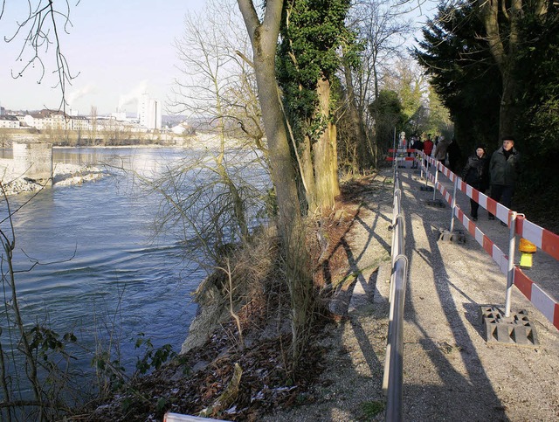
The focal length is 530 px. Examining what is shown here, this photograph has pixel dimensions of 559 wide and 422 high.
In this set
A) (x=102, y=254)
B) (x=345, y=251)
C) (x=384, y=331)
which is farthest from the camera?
(x=102, y=254)

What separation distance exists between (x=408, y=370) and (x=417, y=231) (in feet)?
21.3

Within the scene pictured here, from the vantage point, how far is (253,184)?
49.9 ft

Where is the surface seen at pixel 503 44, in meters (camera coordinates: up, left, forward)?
(4.91, -6.59, 15.51)

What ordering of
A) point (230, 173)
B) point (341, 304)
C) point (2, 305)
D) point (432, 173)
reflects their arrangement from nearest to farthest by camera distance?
point (341, 304) → point (2, 305) → point (230, 173) → point (432, 173)

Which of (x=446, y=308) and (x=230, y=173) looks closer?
(x=446, y=308)

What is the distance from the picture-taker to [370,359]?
515 centimetres

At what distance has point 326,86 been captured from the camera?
14414mm

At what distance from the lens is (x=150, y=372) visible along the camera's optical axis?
930cm

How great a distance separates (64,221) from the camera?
87.4 ft

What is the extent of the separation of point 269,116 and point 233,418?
6.34 meters

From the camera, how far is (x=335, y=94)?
1570cm

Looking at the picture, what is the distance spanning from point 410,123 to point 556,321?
45.8 meters

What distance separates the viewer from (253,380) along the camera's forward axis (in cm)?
572

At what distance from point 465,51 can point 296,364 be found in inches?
636

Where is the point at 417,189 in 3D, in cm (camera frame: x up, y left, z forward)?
(77, -488, 1858)

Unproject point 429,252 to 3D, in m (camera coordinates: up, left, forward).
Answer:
(-0.71, -2.60, 9.16)

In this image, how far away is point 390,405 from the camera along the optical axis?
2.37 metres

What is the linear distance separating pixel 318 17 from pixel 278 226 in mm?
6488

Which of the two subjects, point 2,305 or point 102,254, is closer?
point 2,305

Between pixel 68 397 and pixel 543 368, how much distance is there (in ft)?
21.2

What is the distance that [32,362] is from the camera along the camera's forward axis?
6.04m

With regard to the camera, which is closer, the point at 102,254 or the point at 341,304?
the point at 341,304
